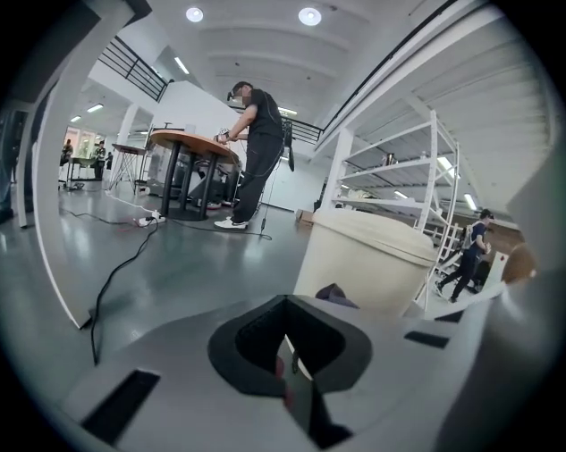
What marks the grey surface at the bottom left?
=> A dark rectangular patch
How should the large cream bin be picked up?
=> By its rim, keeping it upright
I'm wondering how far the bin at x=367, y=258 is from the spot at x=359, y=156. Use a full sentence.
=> The Euclidean distance from the spot at x=359, y=156 to the bin at x=367, y=258 measures 2.55 metres.
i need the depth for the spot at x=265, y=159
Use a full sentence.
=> The spot at x=265, y=159 lies at roughly 1.14 metres from the camera.
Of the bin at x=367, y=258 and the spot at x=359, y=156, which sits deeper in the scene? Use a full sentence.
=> Of the pair the bin at x=367, y=258 and the spot at x=359, y=156, the one farther out is the spot at x=359, y=156.
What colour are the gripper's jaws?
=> Black
